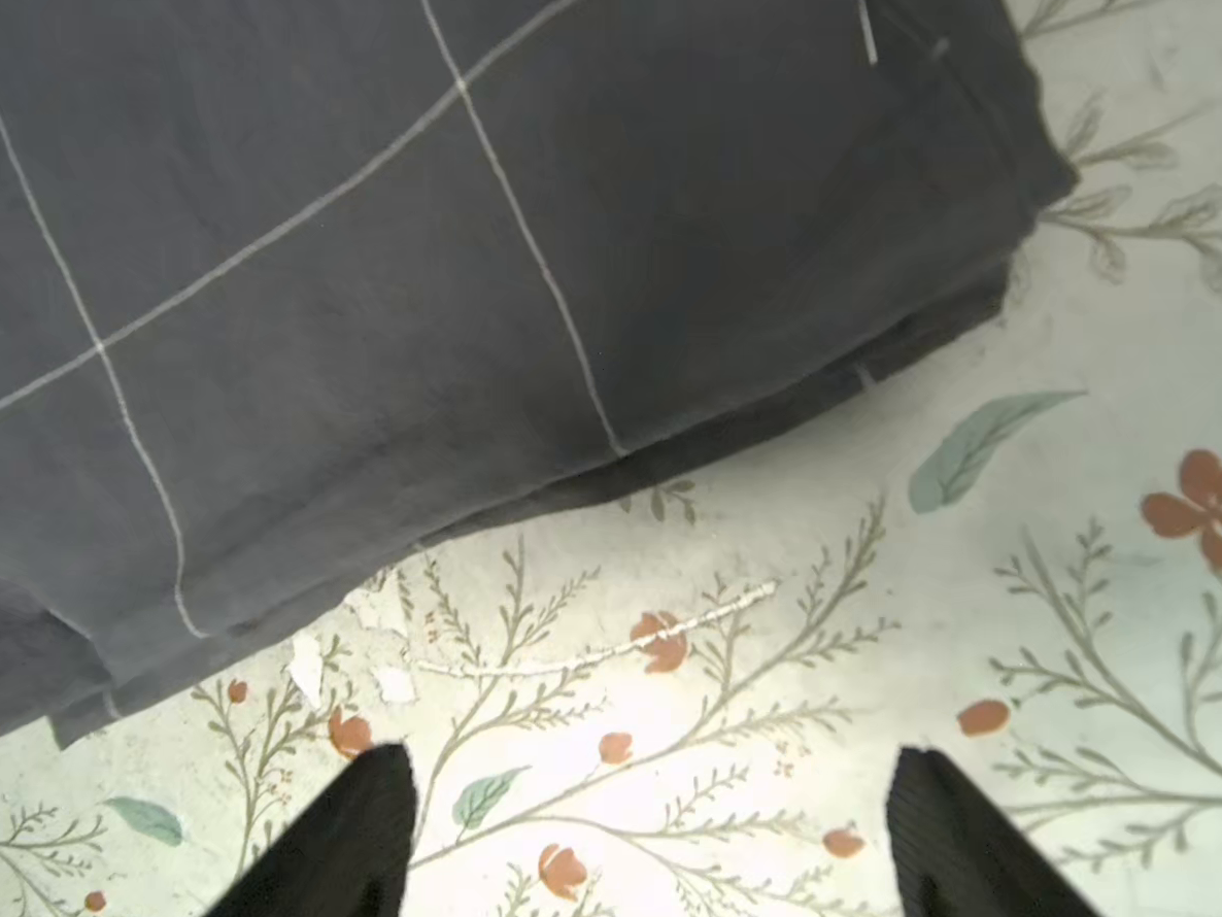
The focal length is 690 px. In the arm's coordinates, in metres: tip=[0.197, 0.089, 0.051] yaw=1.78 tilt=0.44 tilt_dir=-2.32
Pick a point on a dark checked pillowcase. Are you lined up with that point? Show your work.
Dark checked pillowcase: pixel (347, 168)
Going straight down, the gripper lands at: (720, 644)
Gap right in the image ≈ -0.062 m
Gap up in the image ≈ 0.084 m
Image right, in the arm's axes = (cos(yaw), sin(yaw)) = (cos(1.78), sin(1.78)) = (-0.208, 0.978)
Image up, in the arm's axes = (-sin(yaw), cos(yaw)) = (-0.978, -0.208)
Move = gap right × image right + gap up × image up = -0.062 × (-0.208, 0.978) + 0.084 × (-0.978, -0.208) = (-0.069, -0.078) m
Goal = tip + move = (0.197, 0.089) + (-0.069, -0.078) = (0.128, 0.011) m
Distance to move = √((-0.069)² + (-0.078)²) = 0.104 m
Lined up (within 0.02 m)? 0.104 ≥ 0.02, so no
